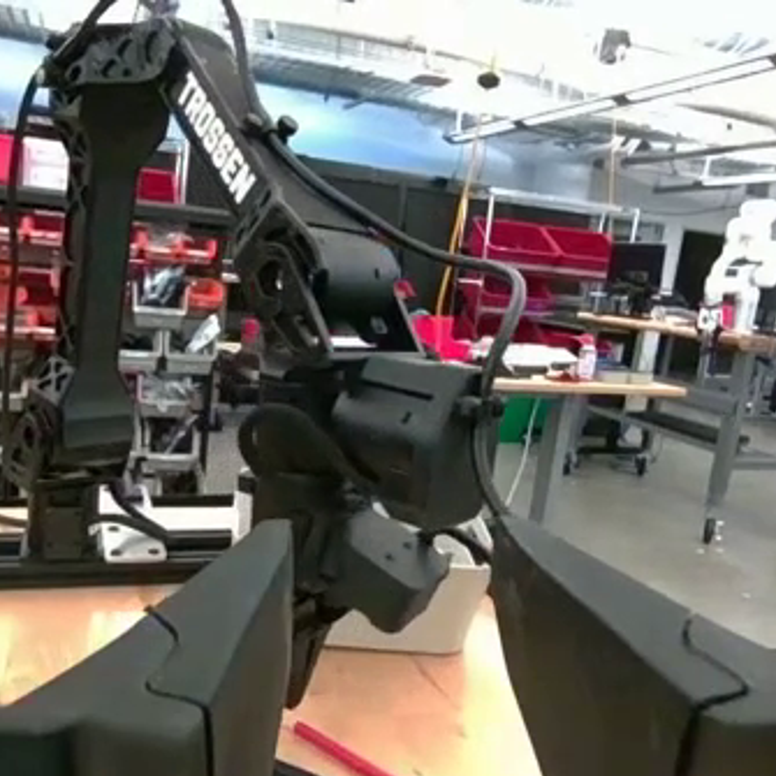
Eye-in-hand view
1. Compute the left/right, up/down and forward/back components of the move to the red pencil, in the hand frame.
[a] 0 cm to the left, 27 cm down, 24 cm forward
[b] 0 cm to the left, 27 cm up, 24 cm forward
a
